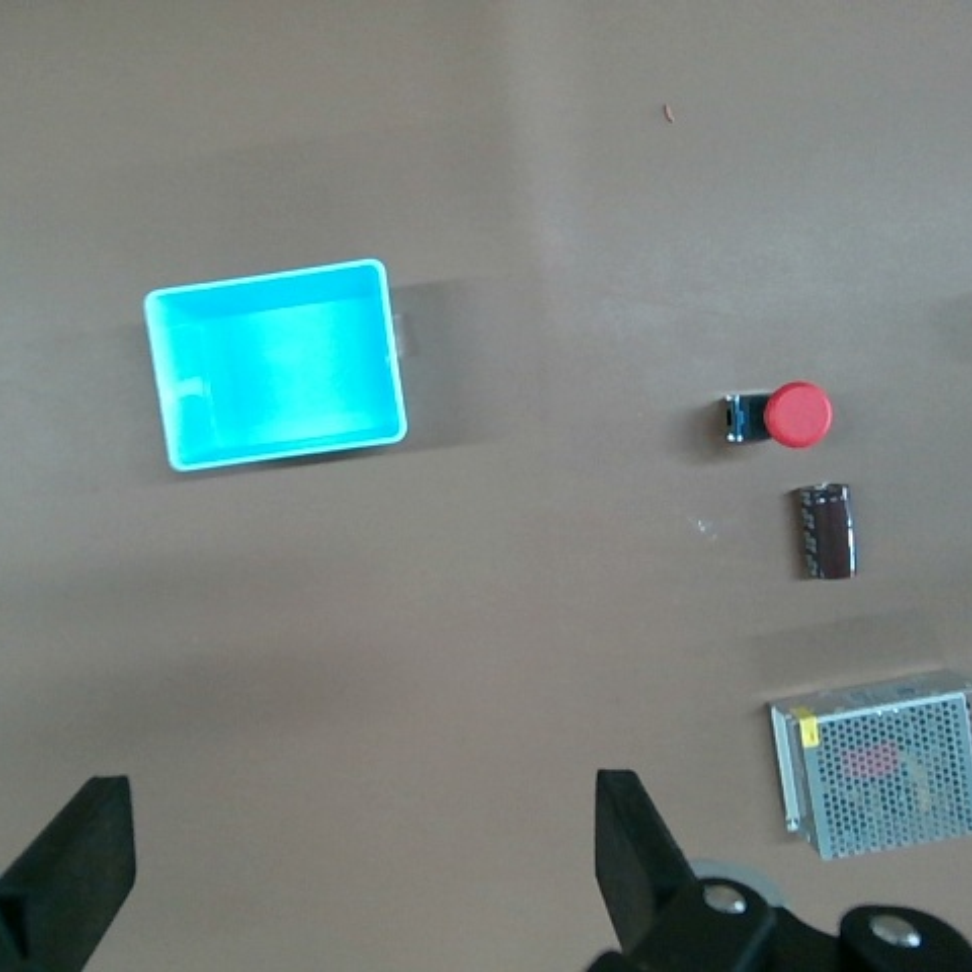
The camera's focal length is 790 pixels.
Would the horizontal pixel coordinate of the centre be larger than that of the red button at pixel (798, 414)?
no
Suppose a hand presses on the camera-view right side of the red button at pixel (798, 414) and shoves it sideways; will the red button at pixel (798, 414) go toward the gripper or away from the gripper?
toward the gripper
